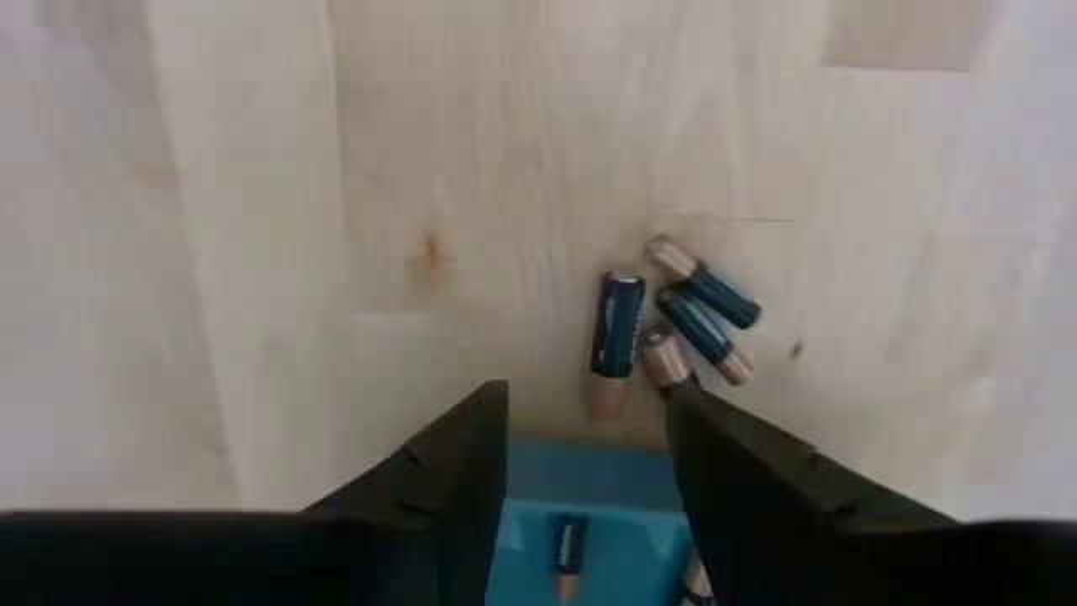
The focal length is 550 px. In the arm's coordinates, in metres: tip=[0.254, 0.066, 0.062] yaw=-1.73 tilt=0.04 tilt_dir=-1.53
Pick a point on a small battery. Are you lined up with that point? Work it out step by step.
Small battery: at (623, 292)
Where the gripper would land: (565, 284)
Gap right in the image ~ 0.017 m
Gap up in the image ~ 0.000 m
Image right, in the arm's axes = (cos(yaw), sin(yaw)) = (cos(-1.73), sin(-1.73)) = (-0.159, -0.987)
Image up, in the arm's axes = (-sin(yaw), cos(yaw)) = (0.987, -0.159)
Move = gap right * image right + gap up * image up = 0.017 * (-0.159, -0.987) + 0.000 * (0.987, -0.159) = (-0.003, -0.017) m
Goal = tip + move = (0.254, 0.066) + (-0.003, -0.017) = (0.251, 0.049) m
Distance to move = sqrt((-0.003)**2 + (-0.017)**2) = 0.017 m
Lined up (within 0.02 m)? 0.017 < 0.02, so yes
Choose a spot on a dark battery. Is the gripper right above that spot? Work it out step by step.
Dark battery: at (685, 312)
Where the gripper would land: (565, 284)
Gap right in the image ~ 0.039 m
Gap up in the image ~ -0.009 m
Image right, in the arm's axes = (cos(yaw), sin(yaw)) = (cos(-1.73), sin(-1.73)) = (-0.159, -0.987)
Image up, in the arm's axes = (-sin(yaw), cos(yaw)) = (0.987, -0.159)
Move = gap right * image right + gap up * image up = 0.039 * (-0.159, -0.987) + (-0.009) * (0.987, -0.159) = (-0.015, -0.037) m
Goal = tip + move = (0.254, 0.066) + (-0.015, -0.037) = (0.239, 0.029) m
Distance to move = sqrt((-0.015)**2 + (-0.037)**2) = 0.040 m
Lined up (within 0.02 m)? 0.040 >= 0.02, so no
